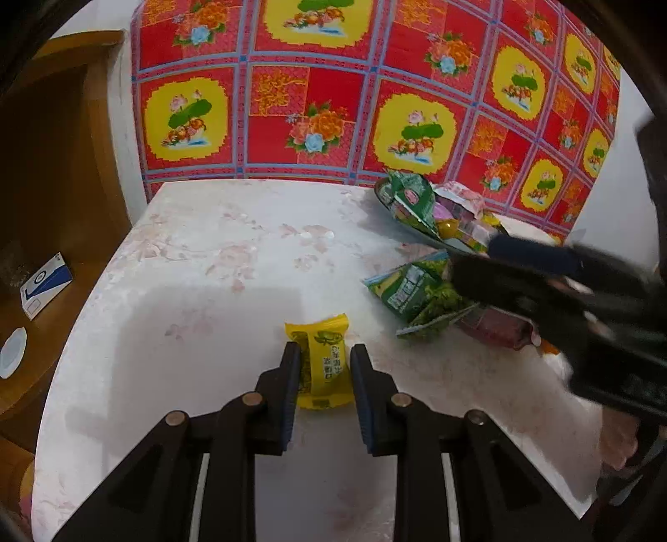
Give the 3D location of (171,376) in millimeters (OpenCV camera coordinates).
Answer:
(-79, 49, 110)

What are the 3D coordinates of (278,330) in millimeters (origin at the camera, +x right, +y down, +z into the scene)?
(-25, 26, 141)

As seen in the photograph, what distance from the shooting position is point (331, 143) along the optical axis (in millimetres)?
280

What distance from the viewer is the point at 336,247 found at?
20.2 centimetres

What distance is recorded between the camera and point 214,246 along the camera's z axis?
185mm

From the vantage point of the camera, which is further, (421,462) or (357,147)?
(357,147)

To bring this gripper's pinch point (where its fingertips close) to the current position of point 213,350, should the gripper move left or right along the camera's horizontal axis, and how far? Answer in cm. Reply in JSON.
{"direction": "left", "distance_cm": 5.9}

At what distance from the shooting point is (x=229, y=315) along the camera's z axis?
143 mm

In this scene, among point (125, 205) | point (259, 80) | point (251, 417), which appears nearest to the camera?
point (251, 417)

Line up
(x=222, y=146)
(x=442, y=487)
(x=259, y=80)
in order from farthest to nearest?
(x=222, y=146), (x=259, y=80), (x=442, y=487)

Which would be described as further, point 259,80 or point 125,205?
point 125,205

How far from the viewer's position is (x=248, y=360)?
0.12m

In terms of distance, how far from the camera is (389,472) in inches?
3.60

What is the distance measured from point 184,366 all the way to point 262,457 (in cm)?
6.2

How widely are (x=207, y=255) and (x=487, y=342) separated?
0.21 metres

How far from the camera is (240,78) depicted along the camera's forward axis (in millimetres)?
206

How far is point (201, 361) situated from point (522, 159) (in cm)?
49.2

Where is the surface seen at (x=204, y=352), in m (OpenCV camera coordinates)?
(-0.064, 0.037, 0.124)

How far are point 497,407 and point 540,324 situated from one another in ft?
0.29

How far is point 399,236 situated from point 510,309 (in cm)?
16.2

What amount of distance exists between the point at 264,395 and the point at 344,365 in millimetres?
43

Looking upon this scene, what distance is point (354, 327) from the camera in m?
0.15

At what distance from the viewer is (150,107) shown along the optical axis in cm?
20.3

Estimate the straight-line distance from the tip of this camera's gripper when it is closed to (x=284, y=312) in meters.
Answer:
0.04

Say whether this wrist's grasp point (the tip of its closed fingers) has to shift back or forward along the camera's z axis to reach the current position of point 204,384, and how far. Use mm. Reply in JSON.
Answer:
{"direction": "back", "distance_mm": 19}

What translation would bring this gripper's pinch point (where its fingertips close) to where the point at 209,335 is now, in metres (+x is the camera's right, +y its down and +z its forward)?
(-0.064, -0.006, 0.001)

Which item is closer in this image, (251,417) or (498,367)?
(251,417)
